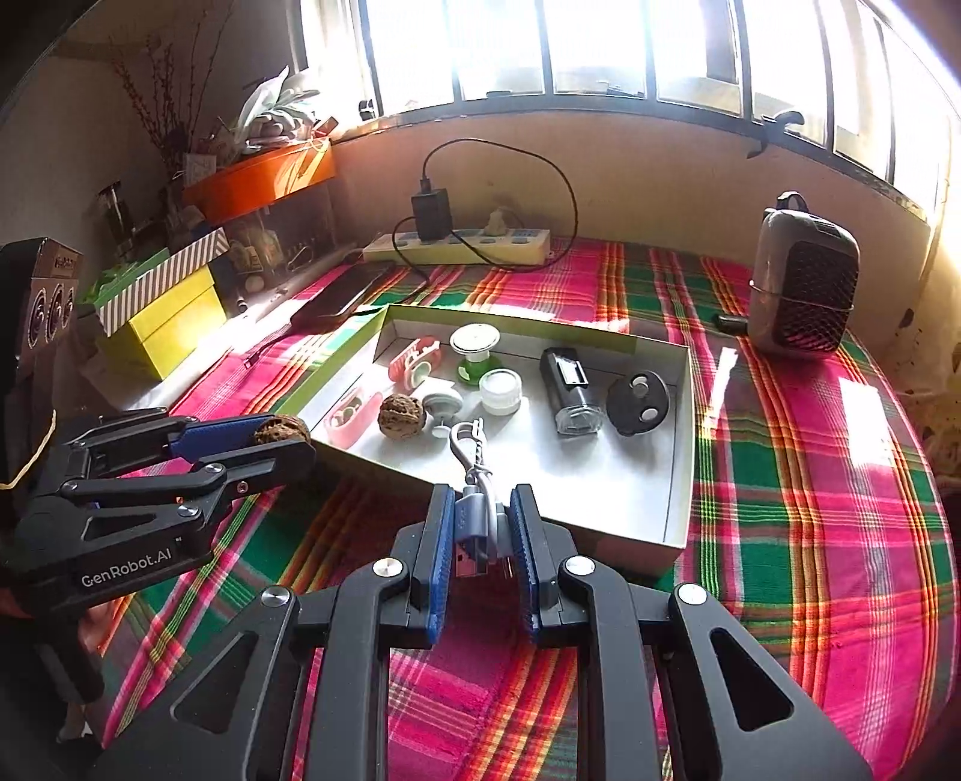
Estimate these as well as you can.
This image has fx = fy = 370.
Operator: need width of the walnut located at (402, 416)
Reply in plain English.
Robot: The width of the walnut located at (402, 416) is 2.9 centimeters.
Operator: Depth-wise, the power strip located at (522, 248) or the walnut located at (402, 416): which comes first? Reply in plain English.
Robot: Of the walnut located at (402, 416) and the power strip located at (522, 248), the one nearer the lens is the walnut.
